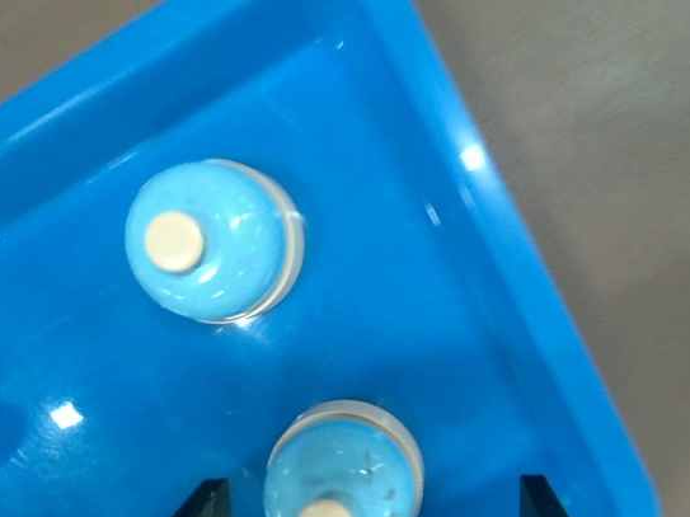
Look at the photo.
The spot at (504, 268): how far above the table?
Its height is 32 mm.

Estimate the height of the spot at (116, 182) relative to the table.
Its height is 0 mm.

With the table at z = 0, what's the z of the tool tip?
I'd estimate 48 mm.

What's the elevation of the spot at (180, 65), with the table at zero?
It's 24 mm up.

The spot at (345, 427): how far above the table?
Its height is 25 mm.

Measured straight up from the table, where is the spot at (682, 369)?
It's 0 mm up.

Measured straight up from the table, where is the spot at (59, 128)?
It's 27 mm up.

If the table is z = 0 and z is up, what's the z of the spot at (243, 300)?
It's 28 mm up.

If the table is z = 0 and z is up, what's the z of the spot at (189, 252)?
Its height is 43 mm.

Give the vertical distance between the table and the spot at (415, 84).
Its height is 31 mm.

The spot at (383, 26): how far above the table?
Its height is 31 mm.

